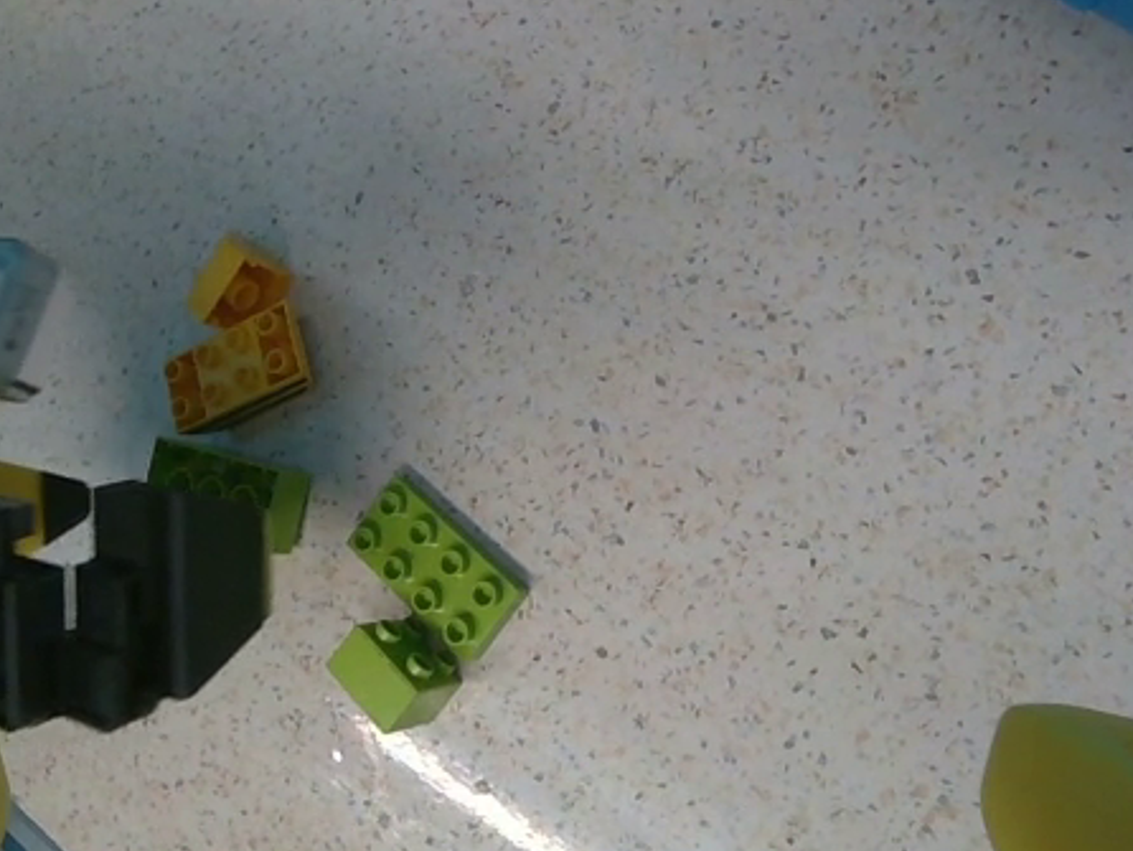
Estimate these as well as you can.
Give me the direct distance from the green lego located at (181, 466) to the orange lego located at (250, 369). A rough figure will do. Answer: About 5 cm
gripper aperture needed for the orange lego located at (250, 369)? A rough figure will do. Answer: About 3 cm
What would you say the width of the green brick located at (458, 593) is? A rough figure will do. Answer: About 3 cm
